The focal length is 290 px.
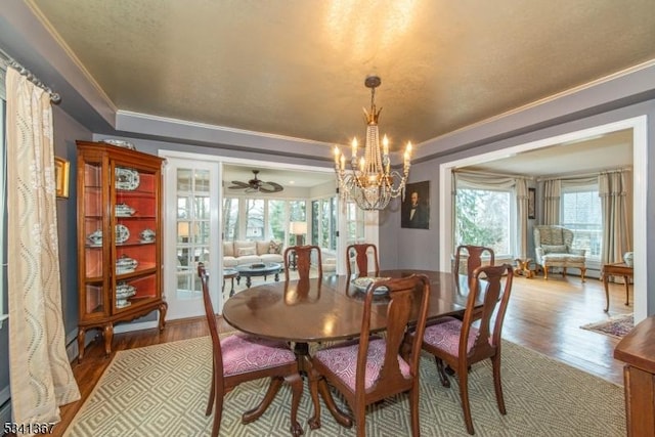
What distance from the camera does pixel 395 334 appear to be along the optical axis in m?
1.41

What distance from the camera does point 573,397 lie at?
201 cm

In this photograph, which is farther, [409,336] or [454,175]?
[454,175]

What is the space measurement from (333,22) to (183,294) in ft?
11.1

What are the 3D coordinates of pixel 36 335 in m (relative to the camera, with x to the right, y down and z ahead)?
(-1.75, 0.70, 1.75)

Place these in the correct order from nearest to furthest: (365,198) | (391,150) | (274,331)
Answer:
1. (274,331)
2. (365,198)
3. (391,150)

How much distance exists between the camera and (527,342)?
9.65 feet

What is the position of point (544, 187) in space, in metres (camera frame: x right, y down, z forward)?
(5.21, -0.74, 6.96)

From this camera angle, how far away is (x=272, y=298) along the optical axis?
6.76 ft

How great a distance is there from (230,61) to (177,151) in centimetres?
179

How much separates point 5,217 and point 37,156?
0.47 metres

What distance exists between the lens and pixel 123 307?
2756mm

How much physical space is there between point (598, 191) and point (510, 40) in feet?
20.4

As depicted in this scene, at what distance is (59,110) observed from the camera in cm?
240

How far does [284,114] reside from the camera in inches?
121

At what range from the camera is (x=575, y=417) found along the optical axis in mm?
1819

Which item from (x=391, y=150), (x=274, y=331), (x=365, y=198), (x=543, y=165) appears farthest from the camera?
(x=543, y=165)

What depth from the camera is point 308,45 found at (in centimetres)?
188

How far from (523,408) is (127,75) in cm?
372

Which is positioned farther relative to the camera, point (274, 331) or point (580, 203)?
point (580, 203)

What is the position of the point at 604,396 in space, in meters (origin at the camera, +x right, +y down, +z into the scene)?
(1.92, 1.24, 2.02)

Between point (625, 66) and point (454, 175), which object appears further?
point (454, 175)

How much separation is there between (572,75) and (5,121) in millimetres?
3915
